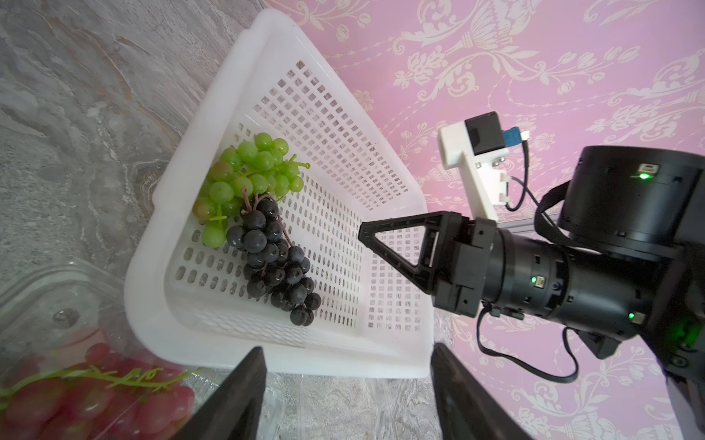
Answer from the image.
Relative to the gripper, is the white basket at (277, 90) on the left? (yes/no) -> Yes.
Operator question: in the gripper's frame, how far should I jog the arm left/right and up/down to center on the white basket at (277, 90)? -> Left: 7.6 centimeters; up: 8.1 centimeters.
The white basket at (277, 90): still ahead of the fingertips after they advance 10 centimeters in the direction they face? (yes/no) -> Yes.
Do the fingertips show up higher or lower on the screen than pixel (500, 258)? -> Lower.
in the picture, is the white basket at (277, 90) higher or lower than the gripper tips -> Higher.
